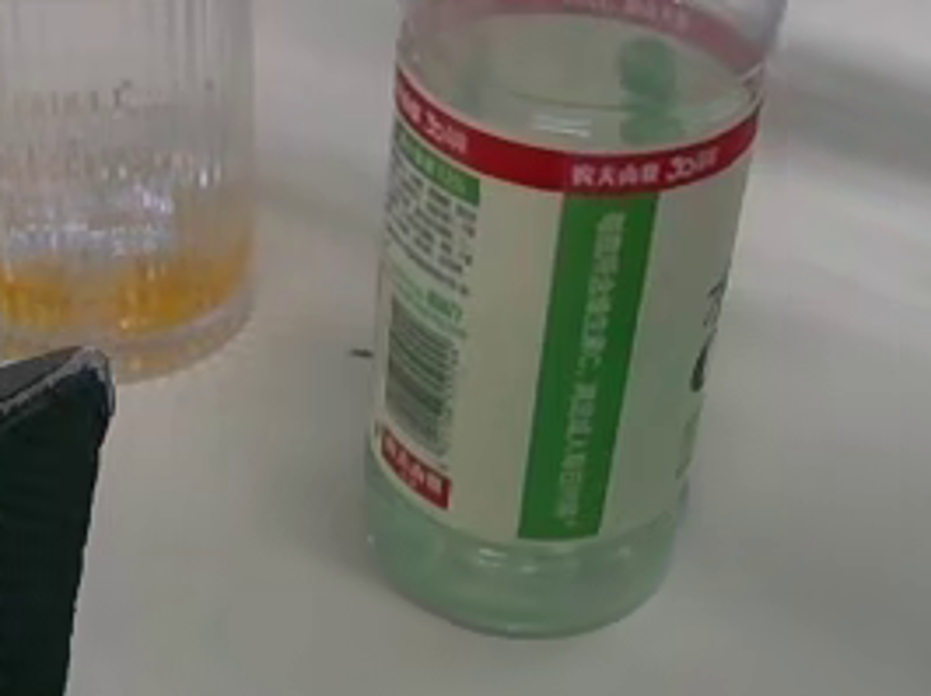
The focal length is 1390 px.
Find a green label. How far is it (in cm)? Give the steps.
Location: (603, 250)
Edge pixels: (544, 361), (627, 373)
Apparent size = √((627 - 544)² + (373 - 361)²) = 84 px
Real size ≈ 1.4 cm
Depth = focal length · real size / apparent size = 1390 · 1.4 / 84 = 23.2 cm
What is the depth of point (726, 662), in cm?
24.8
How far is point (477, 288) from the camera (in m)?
0.218
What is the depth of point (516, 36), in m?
0.199
